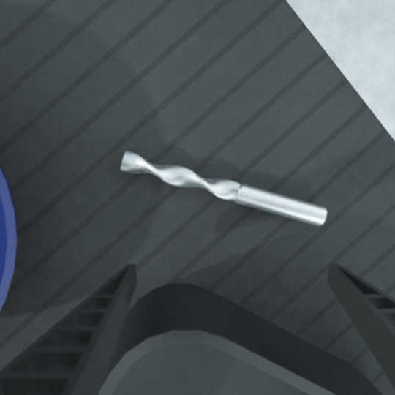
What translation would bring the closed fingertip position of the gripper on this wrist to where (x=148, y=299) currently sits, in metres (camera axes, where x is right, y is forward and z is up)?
(-0.033, 0.016, -0.015)

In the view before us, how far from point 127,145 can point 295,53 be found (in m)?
0.08

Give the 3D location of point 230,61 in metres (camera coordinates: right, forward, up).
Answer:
(0.014, 0.140, 0.058)

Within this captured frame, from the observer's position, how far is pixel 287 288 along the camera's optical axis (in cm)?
15.1

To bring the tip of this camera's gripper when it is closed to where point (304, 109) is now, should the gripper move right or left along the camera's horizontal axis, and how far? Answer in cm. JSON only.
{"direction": "right", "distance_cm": 3.5}

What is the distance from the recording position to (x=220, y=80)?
5.54 inches

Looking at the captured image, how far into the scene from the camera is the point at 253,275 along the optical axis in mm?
149

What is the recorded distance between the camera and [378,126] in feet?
0.49

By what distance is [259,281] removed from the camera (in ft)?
0.49

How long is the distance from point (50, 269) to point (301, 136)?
0.407 feet

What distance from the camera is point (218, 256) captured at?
0.15 meters

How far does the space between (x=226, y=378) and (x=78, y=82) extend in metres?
0.14

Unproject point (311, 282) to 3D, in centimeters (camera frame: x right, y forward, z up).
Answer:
(5.3, 15.2, -4.0)

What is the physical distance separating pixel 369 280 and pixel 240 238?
0.07m

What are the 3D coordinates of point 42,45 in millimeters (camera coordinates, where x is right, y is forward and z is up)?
(-63, 133, 62)

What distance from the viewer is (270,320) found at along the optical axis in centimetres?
15.2

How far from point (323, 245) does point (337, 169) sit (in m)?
0.04

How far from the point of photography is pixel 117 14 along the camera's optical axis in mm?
135

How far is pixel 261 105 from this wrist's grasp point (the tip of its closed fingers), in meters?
0.07

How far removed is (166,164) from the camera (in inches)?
5.57

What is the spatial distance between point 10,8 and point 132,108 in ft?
0.20
